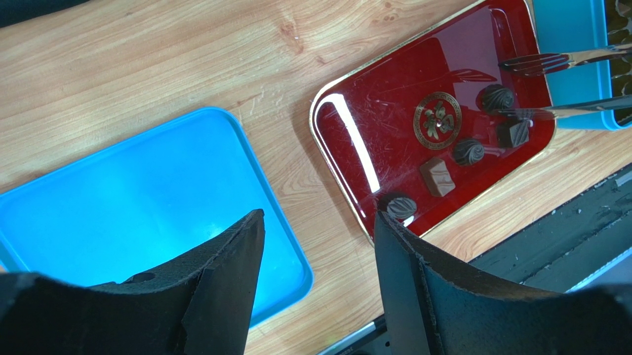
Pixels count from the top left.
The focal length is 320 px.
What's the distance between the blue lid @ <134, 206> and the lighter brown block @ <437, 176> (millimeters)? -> 263 mm
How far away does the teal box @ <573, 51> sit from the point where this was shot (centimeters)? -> 30.5 cm
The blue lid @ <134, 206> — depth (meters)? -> 0.244 m
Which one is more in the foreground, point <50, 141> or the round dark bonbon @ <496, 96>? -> point <50, 141>
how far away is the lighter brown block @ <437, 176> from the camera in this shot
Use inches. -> 12.0 in
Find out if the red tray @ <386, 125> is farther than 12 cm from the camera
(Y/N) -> Y
